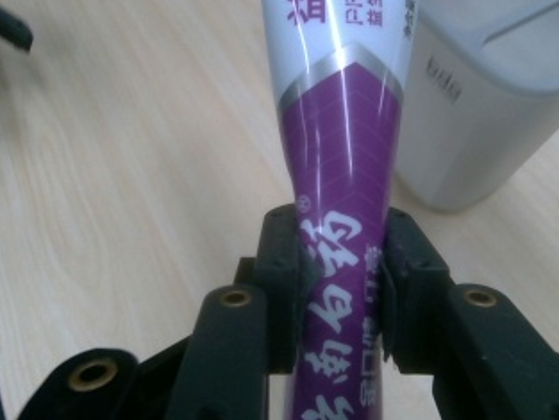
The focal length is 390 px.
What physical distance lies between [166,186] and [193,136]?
4.2 centimetres

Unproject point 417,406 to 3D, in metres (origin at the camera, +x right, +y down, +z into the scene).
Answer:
(0.071, 0.102, 0.197)

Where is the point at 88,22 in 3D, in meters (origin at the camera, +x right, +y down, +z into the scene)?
(-0.159, -0.157, 0.330)

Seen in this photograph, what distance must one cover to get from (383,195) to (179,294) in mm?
177

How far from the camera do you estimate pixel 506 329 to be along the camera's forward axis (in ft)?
0.197

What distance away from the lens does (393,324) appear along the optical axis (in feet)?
0.252

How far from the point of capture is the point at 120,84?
29.9 centimetres

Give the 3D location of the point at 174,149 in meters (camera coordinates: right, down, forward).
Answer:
(-0.072, -0.042, 0.272)

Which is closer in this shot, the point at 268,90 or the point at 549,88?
the point at 549,88

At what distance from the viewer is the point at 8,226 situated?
258 mm

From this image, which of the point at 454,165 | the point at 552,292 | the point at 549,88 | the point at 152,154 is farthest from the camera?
the point at 152,154

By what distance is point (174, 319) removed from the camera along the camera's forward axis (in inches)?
8.86

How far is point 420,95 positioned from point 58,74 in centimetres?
27.5

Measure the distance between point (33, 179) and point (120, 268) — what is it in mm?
96

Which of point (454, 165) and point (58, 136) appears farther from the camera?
point (58, 136)

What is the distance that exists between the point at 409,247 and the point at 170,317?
0.590 feet

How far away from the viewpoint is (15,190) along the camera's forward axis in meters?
0.268

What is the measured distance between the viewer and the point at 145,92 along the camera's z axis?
295 mm

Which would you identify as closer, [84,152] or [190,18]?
[84,152]

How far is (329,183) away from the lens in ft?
0.261

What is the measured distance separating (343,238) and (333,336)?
0.81 inches

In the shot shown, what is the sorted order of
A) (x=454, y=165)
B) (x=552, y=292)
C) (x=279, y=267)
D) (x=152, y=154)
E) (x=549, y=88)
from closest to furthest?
(x=279, y=267), (x=549, y=88), (x=454, y=165), (x=552, y=292), (x=152, y=154)

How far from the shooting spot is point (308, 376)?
0.082 metres
